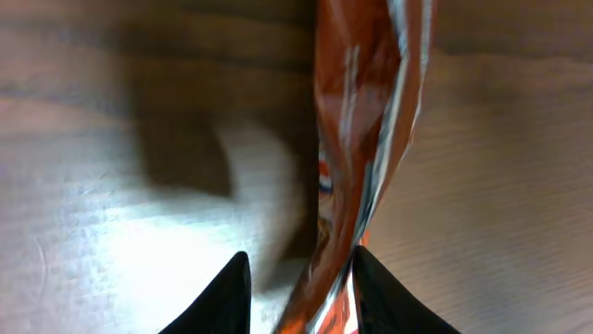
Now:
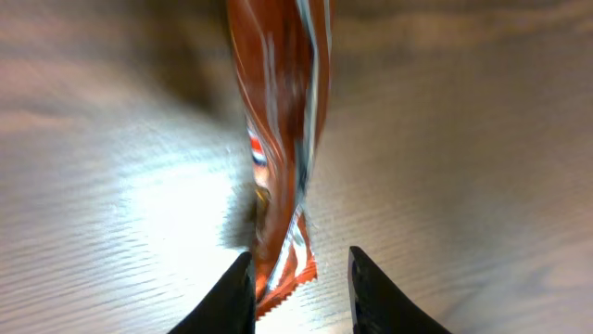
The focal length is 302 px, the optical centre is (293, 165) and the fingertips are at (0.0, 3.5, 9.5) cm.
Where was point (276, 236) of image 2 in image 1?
[327, 275]
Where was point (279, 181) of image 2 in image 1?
[342, 211]
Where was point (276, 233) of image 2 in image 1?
[328, 271]
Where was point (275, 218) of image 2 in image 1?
[331, 254]
